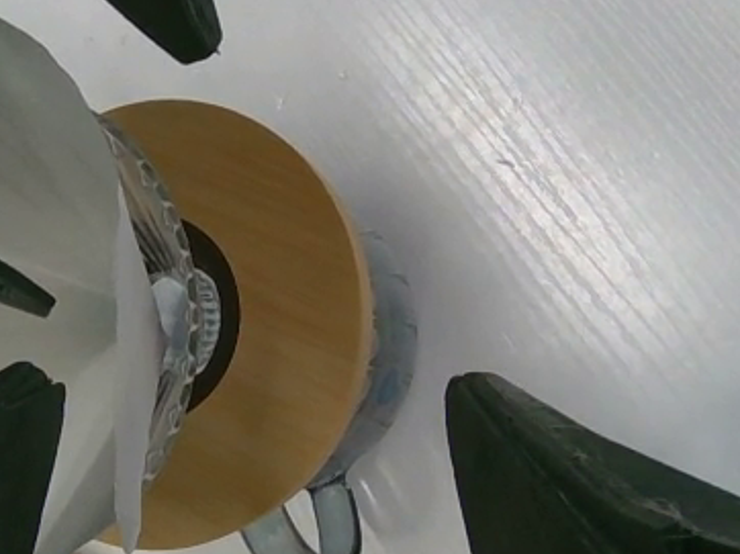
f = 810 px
Estimate how far from the lens the spot at pixel (716, 512) is. Report lengths in millimetres. Answer: 84 mm
How far does the camera sit from the spot at pixel (702, 291)? Report lengths in millimetres. Answer: 275 mm
How far from the camera would you say the spot at pixel (432, 454) is? Report lengths in millimetres. Answer: 290 mm
What depth would a depth sensor at the camera report for the spot at pixel (62, 152)? Report lengths in millimetres. Answer: 151 mm
How far away does the spot at pixel (732, 330) sit from the point where this was shot? Report lengths in millimetres. Answer: 272 mm
